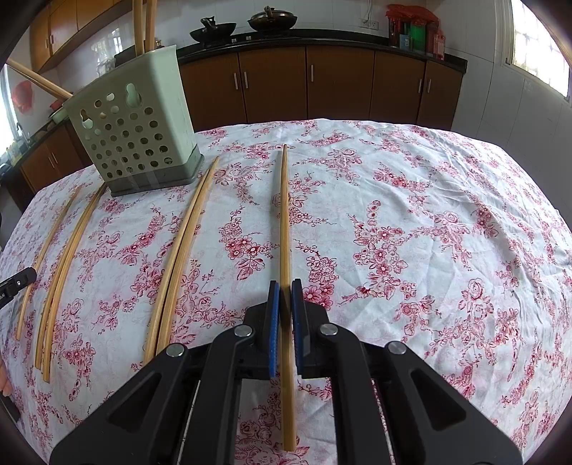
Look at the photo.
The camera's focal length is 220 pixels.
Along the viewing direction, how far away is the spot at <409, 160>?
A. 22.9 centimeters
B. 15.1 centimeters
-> A.
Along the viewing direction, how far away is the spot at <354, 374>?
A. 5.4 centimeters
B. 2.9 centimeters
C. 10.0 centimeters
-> A.
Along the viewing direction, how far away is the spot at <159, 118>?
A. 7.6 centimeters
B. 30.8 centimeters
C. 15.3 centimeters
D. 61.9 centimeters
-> C.
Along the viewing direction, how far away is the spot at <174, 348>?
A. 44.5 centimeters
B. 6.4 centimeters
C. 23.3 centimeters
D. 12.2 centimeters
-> B.
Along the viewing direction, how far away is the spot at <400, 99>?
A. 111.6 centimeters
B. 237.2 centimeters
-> A.
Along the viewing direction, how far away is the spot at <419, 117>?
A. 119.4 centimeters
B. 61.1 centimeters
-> A.
